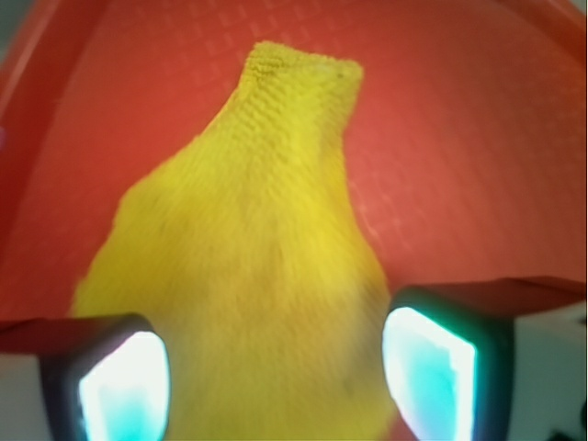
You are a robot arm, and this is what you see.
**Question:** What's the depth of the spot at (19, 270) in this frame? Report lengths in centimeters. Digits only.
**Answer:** 9.5

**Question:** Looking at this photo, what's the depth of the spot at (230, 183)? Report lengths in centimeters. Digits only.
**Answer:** 9.2

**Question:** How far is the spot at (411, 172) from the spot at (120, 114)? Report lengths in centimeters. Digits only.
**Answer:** 9.7

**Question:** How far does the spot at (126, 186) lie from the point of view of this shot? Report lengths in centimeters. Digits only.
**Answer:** 9.7

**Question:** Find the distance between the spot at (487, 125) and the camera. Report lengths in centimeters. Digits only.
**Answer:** 9.8

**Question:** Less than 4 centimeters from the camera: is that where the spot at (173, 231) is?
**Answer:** no

